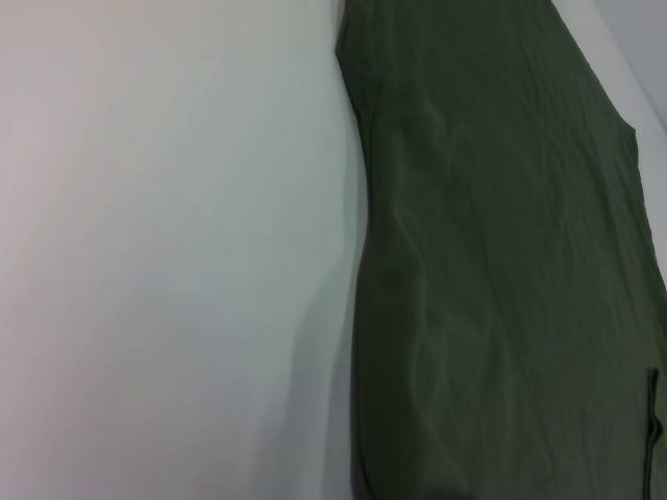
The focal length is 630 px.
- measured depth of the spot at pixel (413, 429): 9.0 inches
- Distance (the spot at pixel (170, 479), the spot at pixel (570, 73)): 23.8 inches
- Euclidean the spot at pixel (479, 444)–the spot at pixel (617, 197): 16.9 inches
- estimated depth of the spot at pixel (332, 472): 7.8 inches
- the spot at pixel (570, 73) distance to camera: 25.0 inches
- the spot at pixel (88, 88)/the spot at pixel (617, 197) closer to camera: The spot at pixel (88, 88)
